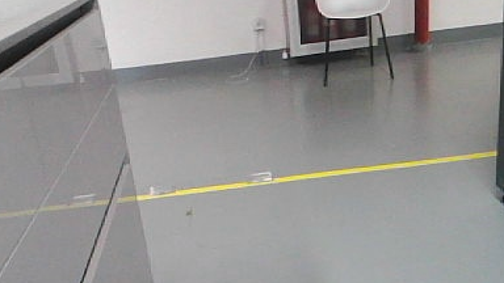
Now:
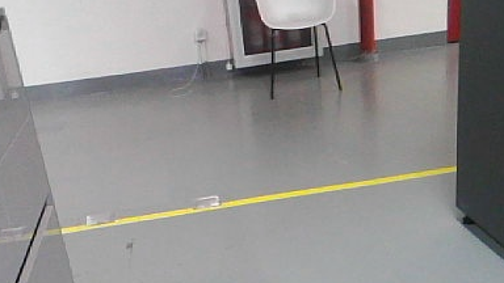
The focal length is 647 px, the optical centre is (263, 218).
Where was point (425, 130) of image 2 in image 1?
[474, 117]
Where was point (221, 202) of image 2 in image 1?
[273, 178]
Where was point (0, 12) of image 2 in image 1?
out of view
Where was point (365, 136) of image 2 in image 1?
[414, 122]
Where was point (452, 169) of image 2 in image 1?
[495, 152]
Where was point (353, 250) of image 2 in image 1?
[395, 223]
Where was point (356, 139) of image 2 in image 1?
[405, 124]
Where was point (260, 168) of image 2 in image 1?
[311, 149]
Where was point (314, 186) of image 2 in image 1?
[362, 166]
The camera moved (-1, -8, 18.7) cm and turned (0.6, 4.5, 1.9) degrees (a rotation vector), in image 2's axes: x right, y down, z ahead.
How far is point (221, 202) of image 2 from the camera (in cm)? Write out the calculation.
Same point in image 1: (273, 178)
Lens distortion: small
With the camera's turn undone = (273, 178) rotated by (-0.6, -4.5, -1.9) degrees = (221, 185)
Disparity in y = 185 - 202 = -17 px
Pixels from centre = 185 - 218 = -33 px
Depth = (focal length * move down - pixels from centre * move ahead) / disparity = (647 * (-8) - (-33) * 18.7) / (-17) = (-5176 - (-617.1)) / (-17) = -4558.9 / (-17) = 268.2 cm
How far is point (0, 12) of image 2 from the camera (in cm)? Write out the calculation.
Same point in image 1: out of view, so can't triangulate
Estimated depth ~ 129.0 cm
